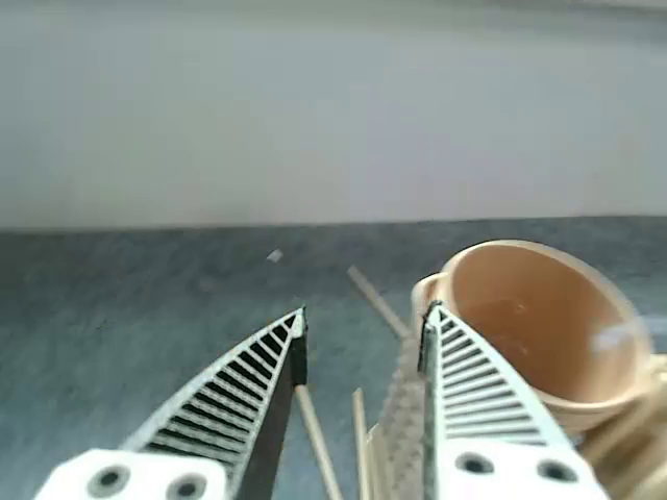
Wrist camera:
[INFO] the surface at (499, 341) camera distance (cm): 23
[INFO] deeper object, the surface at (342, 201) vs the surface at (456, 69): surface at (342, 201)
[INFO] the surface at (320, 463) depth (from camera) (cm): 30
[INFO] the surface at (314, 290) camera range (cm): 41
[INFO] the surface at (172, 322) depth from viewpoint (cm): 37
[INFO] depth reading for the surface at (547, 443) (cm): 8
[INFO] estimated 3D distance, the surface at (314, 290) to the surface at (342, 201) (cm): 10
